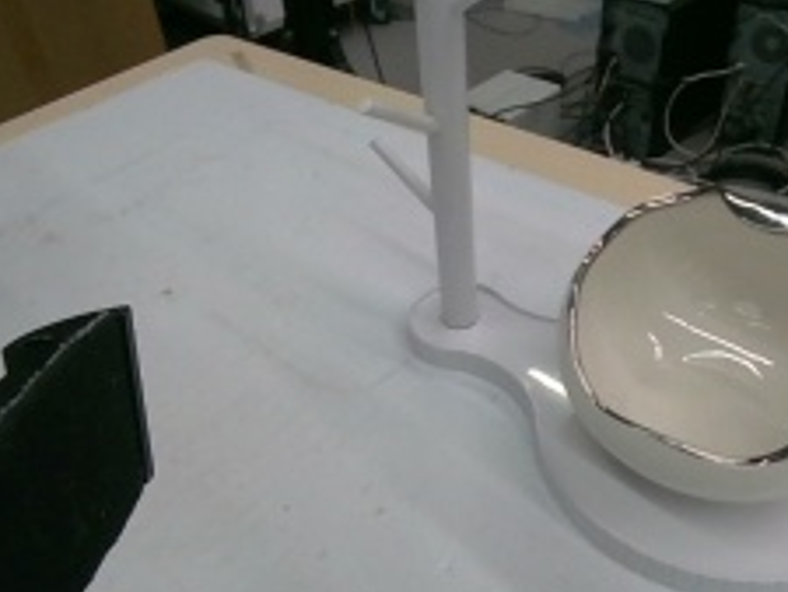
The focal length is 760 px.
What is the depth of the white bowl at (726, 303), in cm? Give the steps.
Real size: about 13.0 cm
Edge pixels: (685, 493), (752, 189)
Size in pixels = sqrt((752 - 685)^2 + (493 - 189)^2) = 311 px
Distance from the camera = focal length * real size / size in pixels = 760 * 13.0 / 311 = 31.8 cm
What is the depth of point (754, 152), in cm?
171.9
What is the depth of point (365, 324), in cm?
45.0
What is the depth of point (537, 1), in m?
2.615
